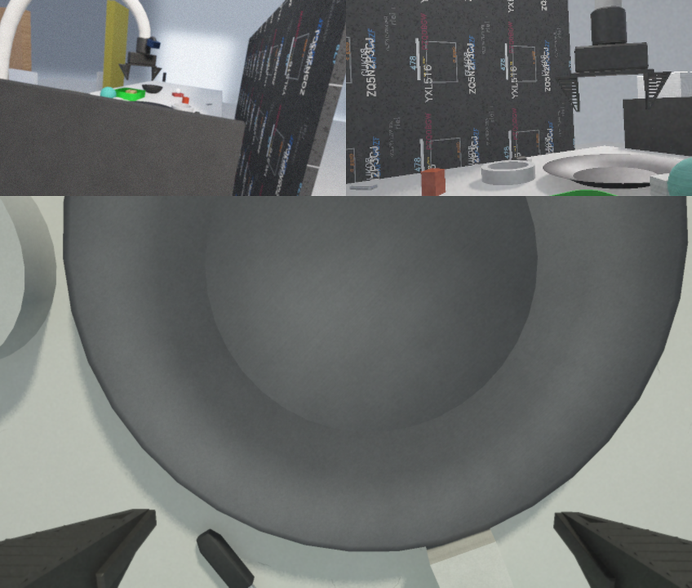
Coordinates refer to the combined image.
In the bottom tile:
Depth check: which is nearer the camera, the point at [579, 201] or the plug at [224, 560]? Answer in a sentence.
Of the point at [579, 201] and the plug at [224, 560], the lower depth value goes to the point at [579, 201].
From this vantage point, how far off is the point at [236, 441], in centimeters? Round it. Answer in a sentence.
The point at [236, 441] is at a depth of 25 centimeters.
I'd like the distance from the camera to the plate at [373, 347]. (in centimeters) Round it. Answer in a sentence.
In camera coordinates, the plate at [373, 347] has a depth of 24 centimeters.
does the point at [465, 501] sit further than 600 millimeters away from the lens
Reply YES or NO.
NO
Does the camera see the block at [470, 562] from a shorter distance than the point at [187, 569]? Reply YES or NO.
YES
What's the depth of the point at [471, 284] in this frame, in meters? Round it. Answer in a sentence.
The z-distance from the camera to the point at [471, 284] is 0.23 meters.
